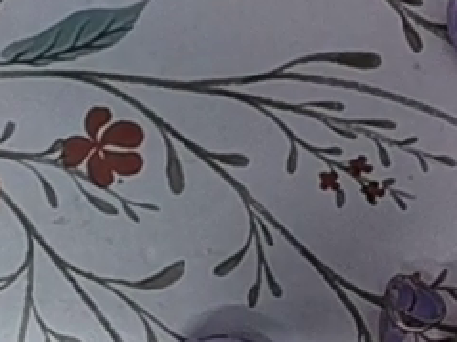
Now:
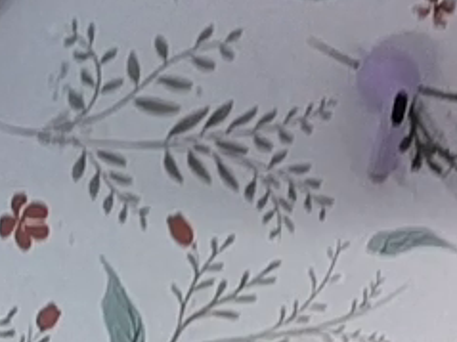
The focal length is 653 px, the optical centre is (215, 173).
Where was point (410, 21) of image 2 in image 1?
out of view
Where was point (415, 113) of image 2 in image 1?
out of view
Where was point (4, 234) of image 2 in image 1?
out of view
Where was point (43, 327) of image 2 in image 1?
out of view
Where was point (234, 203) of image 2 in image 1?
out of view
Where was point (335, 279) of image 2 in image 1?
out of view
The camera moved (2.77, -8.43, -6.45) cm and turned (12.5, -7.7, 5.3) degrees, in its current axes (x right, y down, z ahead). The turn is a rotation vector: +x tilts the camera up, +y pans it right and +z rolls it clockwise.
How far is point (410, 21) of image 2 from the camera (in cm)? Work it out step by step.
In image 1: out of view, so can't triangulate
Depth by eye: about 16.7 cm
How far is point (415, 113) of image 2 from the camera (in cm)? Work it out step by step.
In image 1: out of view, so can't triangulate
Depth by eye: about 16.7 cm
